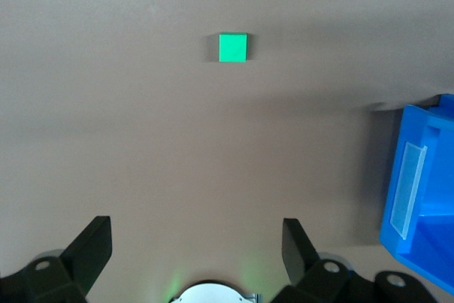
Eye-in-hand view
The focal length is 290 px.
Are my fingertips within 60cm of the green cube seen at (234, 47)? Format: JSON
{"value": true}

